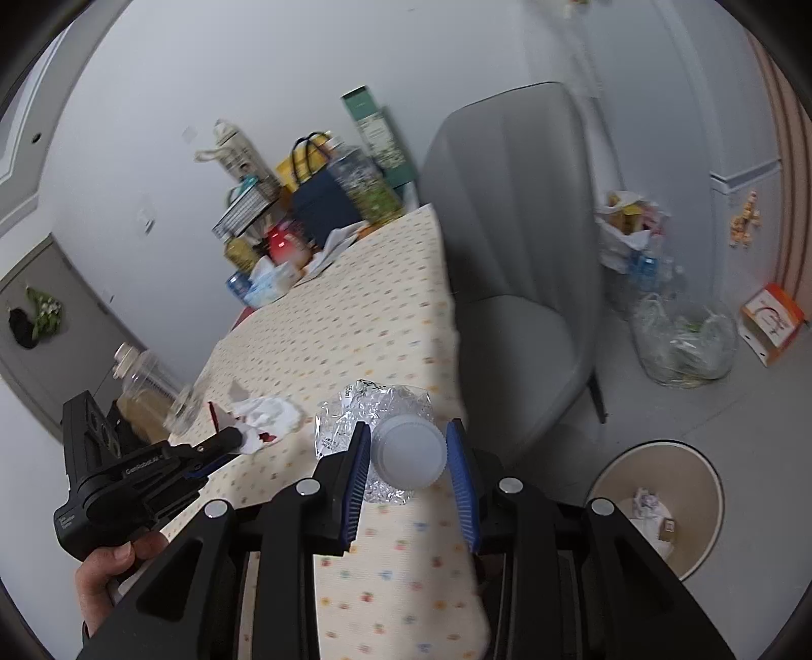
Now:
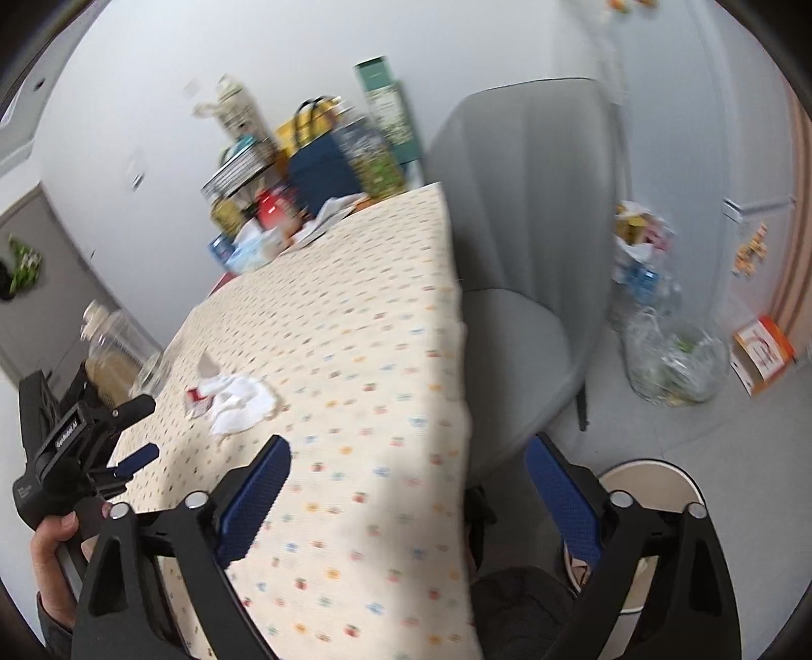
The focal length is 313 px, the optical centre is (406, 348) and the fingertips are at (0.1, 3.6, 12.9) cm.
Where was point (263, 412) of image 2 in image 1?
[290, 425]
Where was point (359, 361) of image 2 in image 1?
[368, 373]
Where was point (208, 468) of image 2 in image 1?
[244, 480]
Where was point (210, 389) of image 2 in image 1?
[242, 410]
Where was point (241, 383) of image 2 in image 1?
[269, 403]
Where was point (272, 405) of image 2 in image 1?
[297, 418]
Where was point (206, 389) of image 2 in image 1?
[238, 411]
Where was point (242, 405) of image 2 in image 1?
[272, 421]
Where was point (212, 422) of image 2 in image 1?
[246, 439]
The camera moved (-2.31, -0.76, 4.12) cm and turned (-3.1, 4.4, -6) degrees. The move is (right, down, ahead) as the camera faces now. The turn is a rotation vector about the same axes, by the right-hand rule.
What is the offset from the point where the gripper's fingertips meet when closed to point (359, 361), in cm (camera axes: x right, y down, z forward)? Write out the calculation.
Match in image 1: (368, 373)
Lens distortion: small
With the camera's turn undone = (368, 373) rotated by (3.1, -4.4, 6) degrees = (342, 351)
Disparity in x = 342 − 359 = -17 px
Pixels from centre = 342 − 406 = -64 px
Depth = (focal length × move right − pixels from centre × move ahead) ÷ disparity = (313 × (-2.31) − (-64) × 4.12) ÷ (-17) = (-723.03 − (-263.68)) ÷ (-17) = -459.35 ÷ (-17) = 27.0 cm
Right of the camera = (x − centre x) × depth ÷ focal length = (359 − 406) × 27.0 ÷ 313 = -4.1 cm
Down from the camera = (y − centre y) × depth ÷ focal length = (361 − 348) × 27.0 ÷ 313 = 1.1 cm
Offset = (right, down, depth) − fingertips = (-4.1, 1.1, 27.0) − (0.1, 3.6, 12.9) = (-4.2, -2.5, 14.1) cm
Between the fingers? no
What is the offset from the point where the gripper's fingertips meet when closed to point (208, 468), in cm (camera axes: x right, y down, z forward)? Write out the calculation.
Match in image 1: (244, 480)
Lens distortion: too large to triangulate
Depth by eye ≈ 25.7 cm
Right of the camera ≈ -20.3 cm
Down from the camera ≈ 12.3 cm
Offset = (right, down, depth) − fingertips = (-20.3, 12.3, 25.7) − (0.1, 3.6, 12.9) = (-20.4, 8.7, 12.8) cm
Between the fingers? no
